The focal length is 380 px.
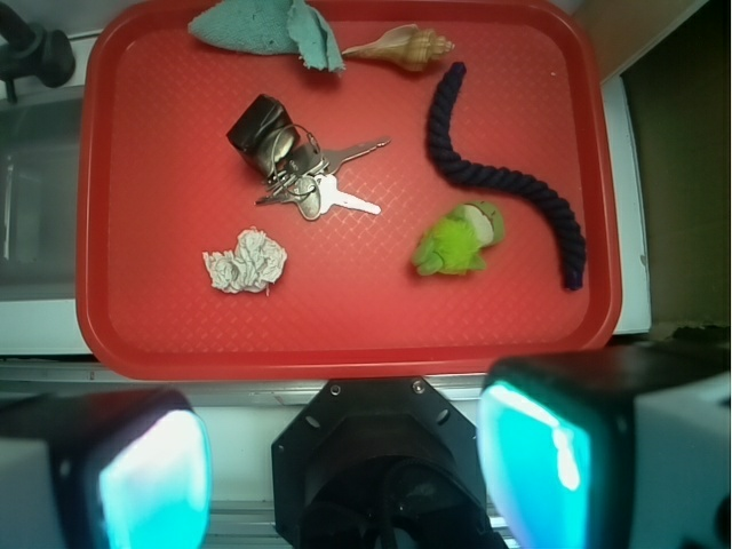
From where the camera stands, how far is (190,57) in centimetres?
28.8

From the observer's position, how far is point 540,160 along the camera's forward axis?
288mm

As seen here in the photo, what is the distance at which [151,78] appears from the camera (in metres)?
0.286

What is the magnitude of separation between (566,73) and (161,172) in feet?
1.093

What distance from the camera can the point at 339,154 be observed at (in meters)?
0.282

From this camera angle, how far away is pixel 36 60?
0.259 m

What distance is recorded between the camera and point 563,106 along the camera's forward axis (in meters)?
0.292

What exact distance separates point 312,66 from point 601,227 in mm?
242

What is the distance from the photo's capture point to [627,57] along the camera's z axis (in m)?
0.250

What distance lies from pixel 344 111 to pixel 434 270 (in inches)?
5.55

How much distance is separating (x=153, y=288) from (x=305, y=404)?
141 mm

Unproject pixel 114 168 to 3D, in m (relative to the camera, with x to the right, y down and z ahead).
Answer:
(-0.180, -0.086, 0.281)

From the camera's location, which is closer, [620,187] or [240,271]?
[240,271]

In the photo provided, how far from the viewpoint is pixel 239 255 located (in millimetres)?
256

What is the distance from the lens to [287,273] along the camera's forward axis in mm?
279

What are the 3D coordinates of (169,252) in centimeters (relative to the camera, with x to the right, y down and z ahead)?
(-13.3, -2.1, 27.8)

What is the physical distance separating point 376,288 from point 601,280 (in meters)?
0.169

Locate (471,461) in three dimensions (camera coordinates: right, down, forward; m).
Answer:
(0.086, 0.126, 0.256)

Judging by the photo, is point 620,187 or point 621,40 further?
point 620,187

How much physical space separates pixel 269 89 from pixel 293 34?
0.145 feet
